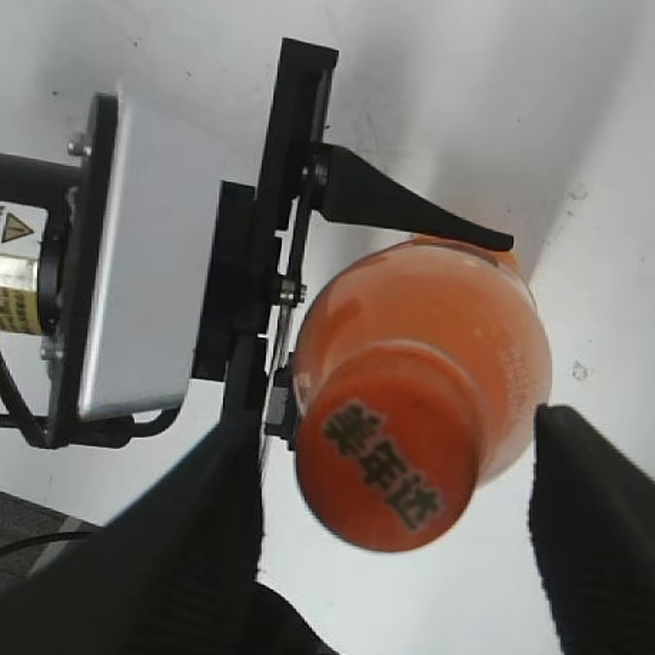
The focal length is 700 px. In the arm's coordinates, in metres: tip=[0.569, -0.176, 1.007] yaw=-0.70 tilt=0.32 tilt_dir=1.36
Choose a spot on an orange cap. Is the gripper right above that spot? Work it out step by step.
Orange cap: at (391, 442)
Where the gripper would land: (398, 463)
Gap right in the picture ≈ 0.001 m
Gap up in the picture ≈ 0.007 m
Picture right, in the arm's axes = (cos(yaw), sin(yaw)) = (cos(-0.70), sin(-0.70)) = (0.765, -0.644)
Picture up, in the arm's axes = (-sin(yaw), cos(yaw)) = (0.644, 0.765)
Move = gap right * picture right + gap up * picture up = 0.001 * (0.765, -0.644) + 0.007 * (0.644, 0.765) = (0.005, 0.005) m
Goal = tip + move = (0.569, -0.176) + (0.005, 0.005) = (0.574, -0.171) m
Distance to move = sqrt(0.005^2 + 0.005^2) = 0.007 m
Lined up (within 0.02 m)? 0.007 < 0.02, so yes
